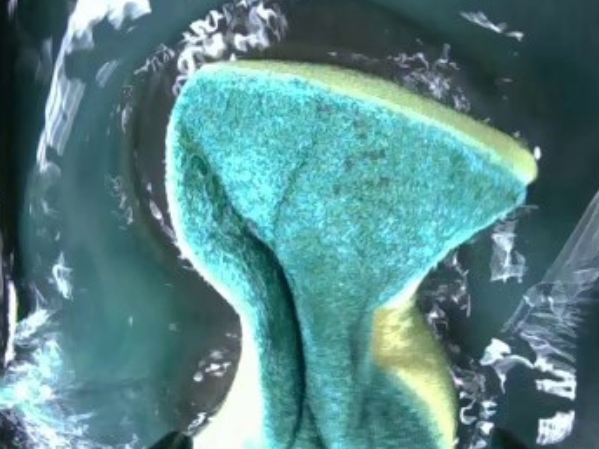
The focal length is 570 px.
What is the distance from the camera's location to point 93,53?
0.436 ft

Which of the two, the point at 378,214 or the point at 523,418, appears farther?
the point at 523,418

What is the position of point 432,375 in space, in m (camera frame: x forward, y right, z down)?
(0.122, 0.030, 0.033)

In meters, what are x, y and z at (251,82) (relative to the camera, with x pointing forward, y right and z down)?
(0.095, -0.008, -0.023)

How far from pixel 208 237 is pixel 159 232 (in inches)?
1.68

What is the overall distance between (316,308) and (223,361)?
6.0 cm

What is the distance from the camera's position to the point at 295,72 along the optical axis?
0.314 feet

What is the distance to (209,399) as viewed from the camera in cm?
16.4

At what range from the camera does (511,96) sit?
0.124m

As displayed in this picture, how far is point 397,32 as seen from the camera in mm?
122

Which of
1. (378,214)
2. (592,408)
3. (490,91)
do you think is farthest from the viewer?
(592,408)

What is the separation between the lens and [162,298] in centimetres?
15.4

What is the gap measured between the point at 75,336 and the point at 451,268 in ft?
0.345

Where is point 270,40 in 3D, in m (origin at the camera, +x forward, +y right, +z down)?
(0.127, -0.006, -0.040)

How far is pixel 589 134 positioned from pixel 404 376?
0.068 metres

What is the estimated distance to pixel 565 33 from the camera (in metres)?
0.117

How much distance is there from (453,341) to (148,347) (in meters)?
0.084

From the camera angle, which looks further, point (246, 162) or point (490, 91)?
point (490, 91)

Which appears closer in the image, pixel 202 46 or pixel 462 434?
pixel 202 46

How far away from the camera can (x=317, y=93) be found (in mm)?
93

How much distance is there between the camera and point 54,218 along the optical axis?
14.9cm

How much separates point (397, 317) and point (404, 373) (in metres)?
0.013

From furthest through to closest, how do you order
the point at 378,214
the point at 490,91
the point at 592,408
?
1. the point at 592,408
2. the point at 490,91
3. the point at 378,214
